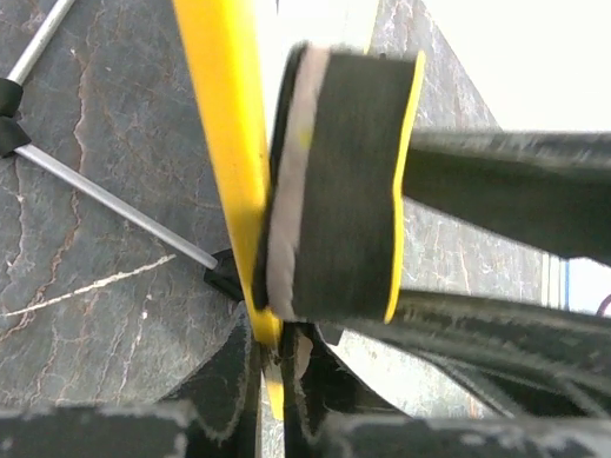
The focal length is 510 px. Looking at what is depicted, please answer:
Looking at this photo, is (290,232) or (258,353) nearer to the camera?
(290,232)

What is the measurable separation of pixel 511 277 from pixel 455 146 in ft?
1.383

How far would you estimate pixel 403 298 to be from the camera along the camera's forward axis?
8.0cm

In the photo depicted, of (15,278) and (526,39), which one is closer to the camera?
(15,278)

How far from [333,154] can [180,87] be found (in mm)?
177

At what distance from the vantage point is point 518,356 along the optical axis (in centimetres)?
7.2

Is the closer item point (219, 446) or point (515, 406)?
point (219, 446)

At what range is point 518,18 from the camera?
0.488 metres

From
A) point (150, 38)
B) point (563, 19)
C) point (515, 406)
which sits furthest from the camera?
point (563, 19)

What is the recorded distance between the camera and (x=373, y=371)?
11.34 inches

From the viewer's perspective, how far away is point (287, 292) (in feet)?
0.244

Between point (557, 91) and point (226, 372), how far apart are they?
546 millimetres

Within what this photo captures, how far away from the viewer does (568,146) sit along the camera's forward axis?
0.266ft

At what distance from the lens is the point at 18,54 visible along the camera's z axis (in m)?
0.175

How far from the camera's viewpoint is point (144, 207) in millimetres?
200

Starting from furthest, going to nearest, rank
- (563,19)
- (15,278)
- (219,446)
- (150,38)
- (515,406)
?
(563,19) > (150,38) > (15,278) > (515,406) > (219,446)

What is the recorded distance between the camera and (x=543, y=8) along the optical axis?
0.476m

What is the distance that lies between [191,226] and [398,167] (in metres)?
0.159

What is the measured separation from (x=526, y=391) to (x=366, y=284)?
0.047 m

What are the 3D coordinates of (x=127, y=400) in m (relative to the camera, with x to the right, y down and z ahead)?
(-0.064, 0.062, 0.178)

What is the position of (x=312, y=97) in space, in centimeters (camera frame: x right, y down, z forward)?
(0.1, -1.8, 6.9)

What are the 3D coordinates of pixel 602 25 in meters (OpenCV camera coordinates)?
(0.266, -0.183, 0.473)

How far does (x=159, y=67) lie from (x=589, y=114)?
0.486m
